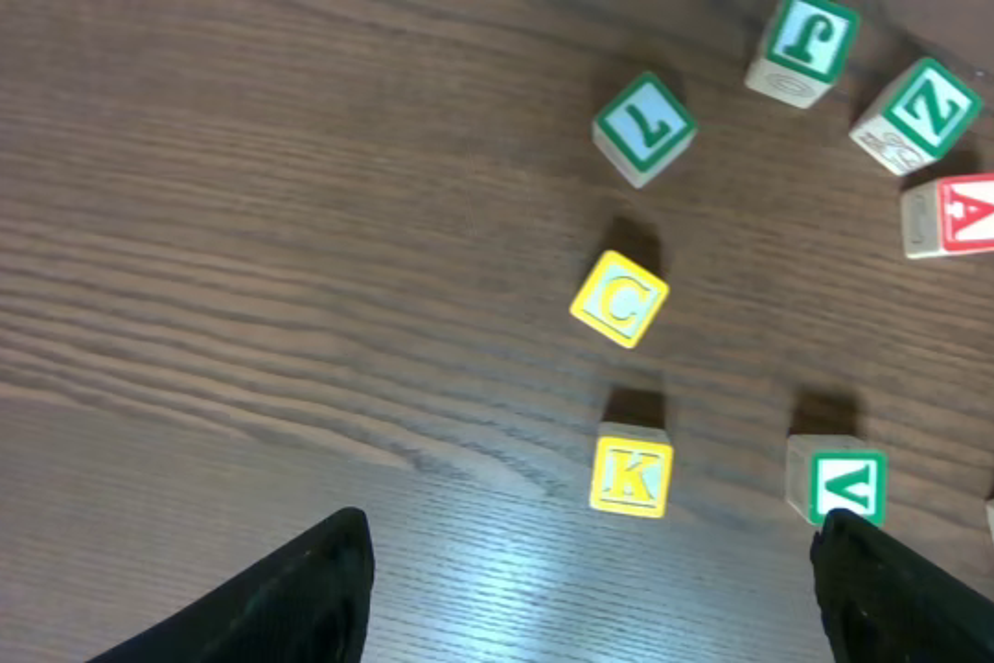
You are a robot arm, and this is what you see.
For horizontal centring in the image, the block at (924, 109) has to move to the left.
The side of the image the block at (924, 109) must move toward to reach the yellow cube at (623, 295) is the left.
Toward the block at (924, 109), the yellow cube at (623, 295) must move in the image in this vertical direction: up.
